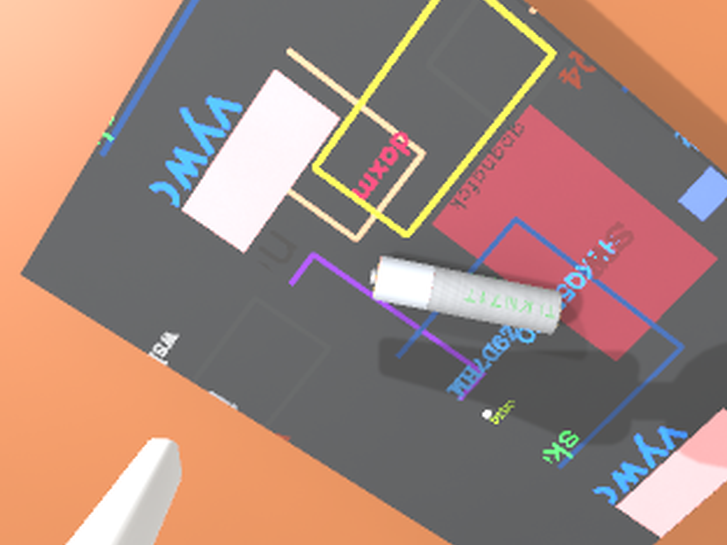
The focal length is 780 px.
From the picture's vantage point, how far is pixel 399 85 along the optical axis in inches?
6.80

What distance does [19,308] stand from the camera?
23.5 centimetres

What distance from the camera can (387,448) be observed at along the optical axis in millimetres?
208

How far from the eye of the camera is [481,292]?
0.179 meters

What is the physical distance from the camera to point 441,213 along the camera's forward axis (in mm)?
183

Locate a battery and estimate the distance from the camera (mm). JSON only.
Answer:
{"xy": [467, 294], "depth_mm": 179}

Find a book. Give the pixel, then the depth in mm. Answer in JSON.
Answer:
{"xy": [464, 161], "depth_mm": 178}

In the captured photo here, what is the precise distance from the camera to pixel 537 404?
7.82 inches

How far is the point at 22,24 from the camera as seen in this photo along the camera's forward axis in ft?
0.672

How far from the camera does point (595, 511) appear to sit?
0.209 m
